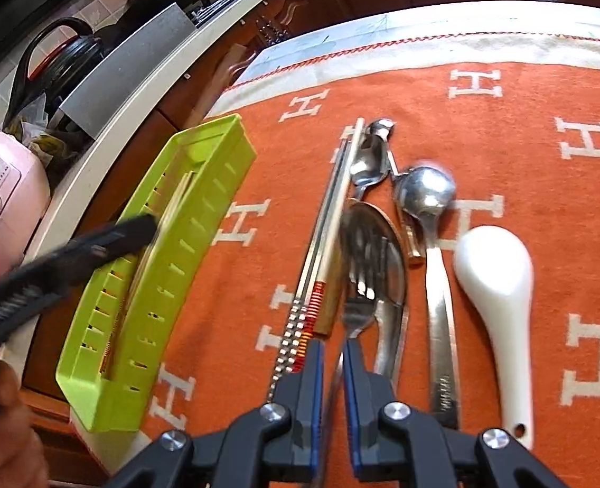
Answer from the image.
how far apart the spot at pixel (x=105, y=190) and the large steel spoon at pixel (x=383, y=238) About 0.427 metres.
how far apart the spot at pixel (x=306, y=467) and the steel fork at pixel (x=359, y=281) About 0.122 metres.
how far apart the spot at pixel (x=290, y=340) and the spot at pixel (x=186, y=243) About 0.125 metres.
how far apart the spot at pixel (x=171, y=368) and the spot at pixel (x=479, y=40) About 0.423 metres.
Could you estimate how far the large steel spoon at pixel (x=383, y=238) is from the camera? It's roughly 0.162 metres from the lens.
